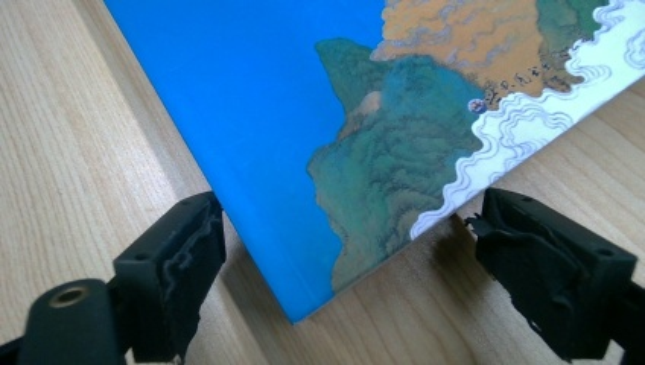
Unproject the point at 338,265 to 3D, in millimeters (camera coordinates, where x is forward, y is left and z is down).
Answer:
(71, -4, 18)

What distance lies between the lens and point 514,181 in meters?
0.111

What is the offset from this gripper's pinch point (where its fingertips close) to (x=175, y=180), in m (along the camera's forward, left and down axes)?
(0.004, 0.060, -0.007)

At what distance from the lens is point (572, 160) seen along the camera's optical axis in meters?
0.112

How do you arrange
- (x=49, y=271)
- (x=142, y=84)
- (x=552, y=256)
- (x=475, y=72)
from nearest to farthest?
(x=552, y=256)
(x=475, y=72)
(x=49, y=271)
(x=142, y=84)

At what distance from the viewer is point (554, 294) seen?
6.3 cm

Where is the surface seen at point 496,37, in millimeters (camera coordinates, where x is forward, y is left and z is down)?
(87, -46, -38)

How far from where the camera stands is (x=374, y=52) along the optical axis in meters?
0.090

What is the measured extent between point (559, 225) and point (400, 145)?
0.036 m

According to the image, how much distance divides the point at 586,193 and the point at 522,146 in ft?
0.175

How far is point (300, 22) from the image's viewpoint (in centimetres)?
9.5

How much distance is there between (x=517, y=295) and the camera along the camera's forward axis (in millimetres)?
73

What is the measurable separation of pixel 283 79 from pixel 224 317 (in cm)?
7.3

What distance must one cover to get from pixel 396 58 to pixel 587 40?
0.048 meters

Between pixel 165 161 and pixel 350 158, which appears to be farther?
pixel 165 161

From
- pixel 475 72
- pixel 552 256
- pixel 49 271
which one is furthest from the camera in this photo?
pixel 49 271

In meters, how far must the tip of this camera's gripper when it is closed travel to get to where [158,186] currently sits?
0.066

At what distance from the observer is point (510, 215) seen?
0.076m

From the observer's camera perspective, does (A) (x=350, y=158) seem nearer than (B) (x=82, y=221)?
Yes

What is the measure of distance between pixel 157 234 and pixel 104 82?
10.0cm

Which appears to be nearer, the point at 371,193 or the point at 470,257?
the point at 371,193

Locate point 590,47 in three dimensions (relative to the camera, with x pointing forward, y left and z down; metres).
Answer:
(0.082, -0.068, -0.034)

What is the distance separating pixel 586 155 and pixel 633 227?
0.085 ft

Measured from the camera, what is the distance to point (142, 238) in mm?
65

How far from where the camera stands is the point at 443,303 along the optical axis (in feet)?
0.327

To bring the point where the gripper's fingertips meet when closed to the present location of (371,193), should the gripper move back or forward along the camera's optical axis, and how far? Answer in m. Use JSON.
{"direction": "back", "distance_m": 0.037}

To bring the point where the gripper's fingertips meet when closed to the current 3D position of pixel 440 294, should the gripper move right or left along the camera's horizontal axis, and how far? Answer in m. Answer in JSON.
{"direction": "right", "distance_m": 0.027}
